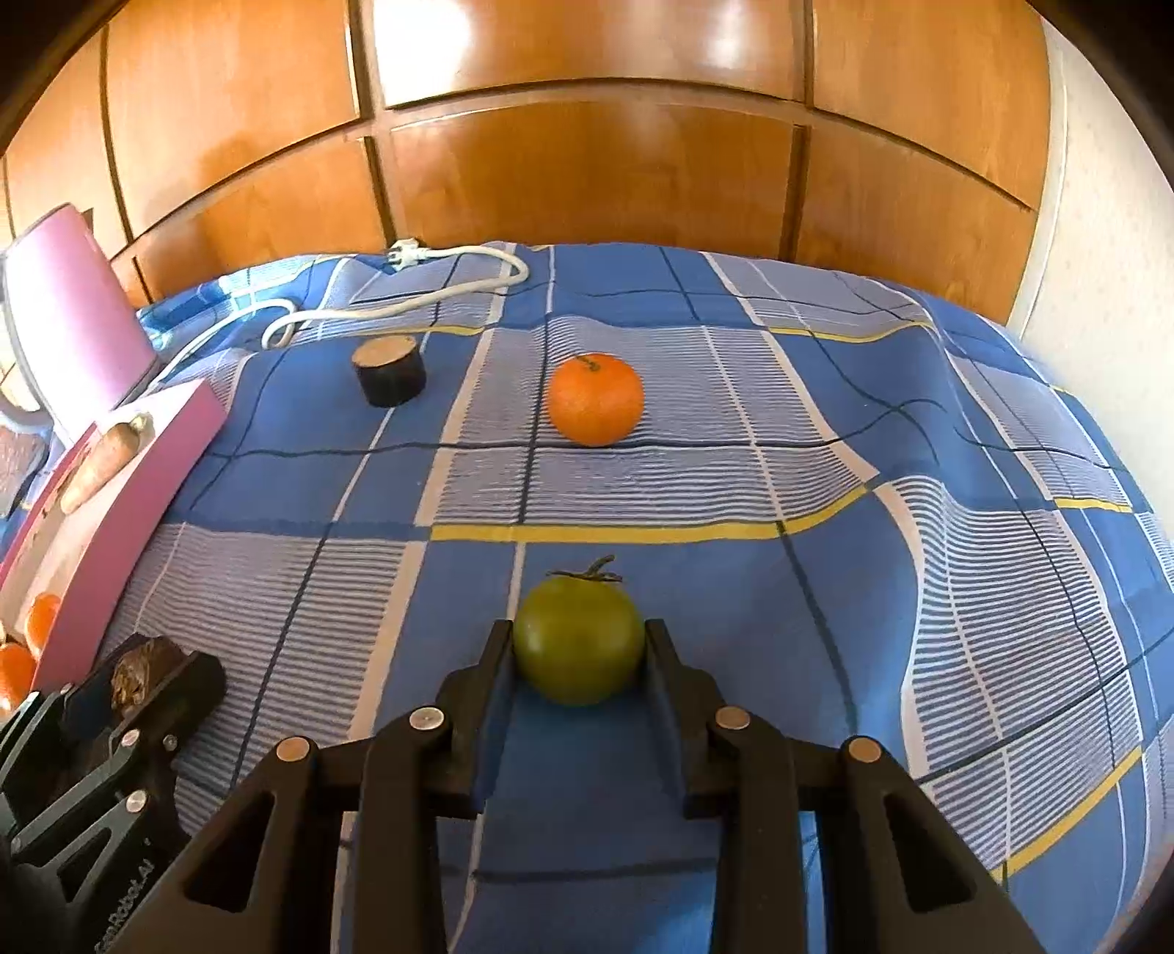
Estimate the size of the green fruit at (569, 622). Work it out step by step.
True size ≈ 3.3 cm
Edges: (549, 578), (605, 697)
Size in the image = √((605 - 549)² + (697 - 578)²) = 132 px
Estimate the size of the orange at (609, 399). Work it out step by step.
True size ≈ 3.9 cm
Edges: (546, 399), (643, 399)
Size in the image = 643 - 546 = 97 px
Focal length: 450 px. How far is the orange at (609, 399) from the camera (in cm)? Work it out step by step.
Distance from the camera = focal length × true size / size in the image = 450 × 3.9 / 97 = 18.1 cm
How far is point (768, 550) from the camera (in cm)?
14.8
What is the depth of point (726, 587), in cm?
13.9
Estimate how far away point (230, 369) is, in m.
0.234
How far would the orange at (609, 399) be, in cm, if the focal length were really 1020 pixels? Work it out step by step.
Distance from the camera = focal length × true size / size in the image = 1020 × 3.9 / 97 = 41.0 cm
